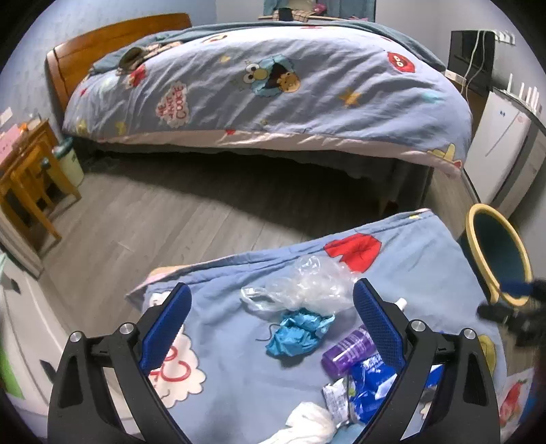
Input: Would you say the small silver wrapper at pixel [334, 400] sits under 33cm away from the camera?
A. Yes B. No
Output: A
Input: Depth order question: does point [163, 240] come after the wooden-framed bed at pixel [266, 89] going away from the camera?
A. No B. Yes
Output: B
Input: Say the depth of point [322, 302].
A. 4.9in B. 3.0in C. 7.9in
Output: C
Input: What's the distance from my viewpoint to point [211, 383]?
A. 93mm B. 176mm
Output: B
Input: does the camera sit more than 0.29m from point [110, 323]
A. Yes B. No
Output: A
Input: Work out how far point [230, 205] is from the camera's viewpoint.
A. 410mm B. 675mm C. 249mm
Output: B
